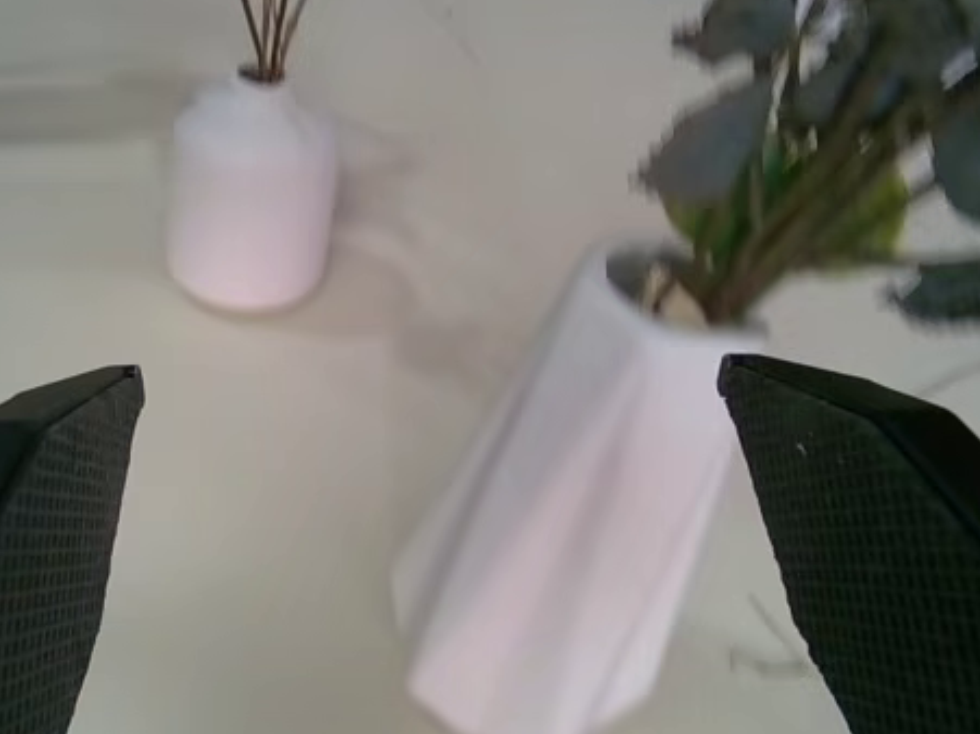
- How much jaw opening does the tall vase require in meters?
- 0.056m
